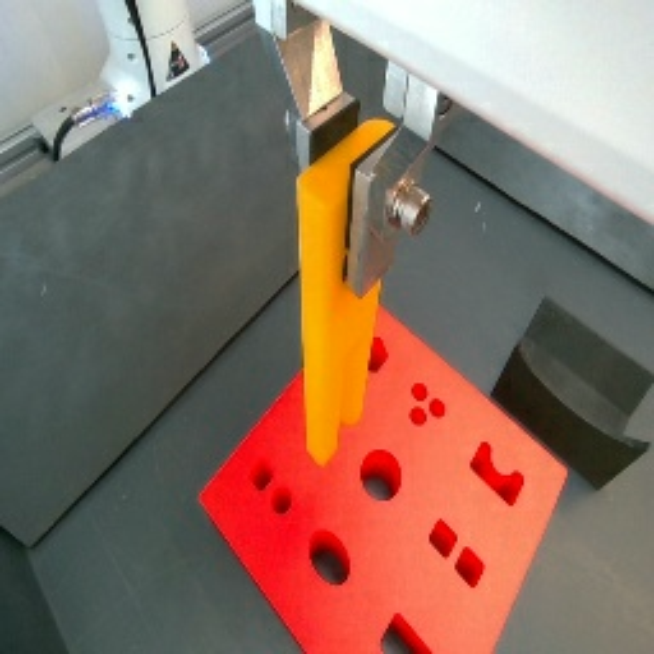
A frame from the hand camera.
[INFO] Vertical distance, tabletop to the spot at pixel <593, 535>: 0 mm.
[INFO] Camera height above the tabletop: 389 mm.
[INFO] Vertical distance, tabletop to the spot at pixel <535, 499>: 49 mm.
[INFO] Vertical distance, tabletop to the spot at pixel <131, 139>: 154 mm.
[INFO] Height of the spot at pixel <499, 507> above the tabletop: 50 mm.
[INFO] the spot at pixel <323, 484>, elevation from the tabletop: 49 mm.
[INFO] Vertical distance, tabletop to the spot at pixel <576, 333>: 29 mm.
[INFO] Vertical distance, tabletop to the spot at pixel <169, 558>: 0 mm.
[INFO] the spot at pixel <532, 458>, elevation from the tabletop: 49 mm.
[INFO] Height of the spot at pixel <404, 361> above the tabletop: 50 mm.
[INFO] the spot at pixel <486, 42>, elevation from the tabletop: 355 mm.
